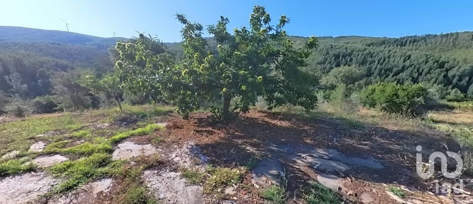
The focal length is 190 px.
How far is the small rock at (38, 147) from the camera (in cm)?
387.9
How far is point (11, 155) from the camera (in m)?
3.453
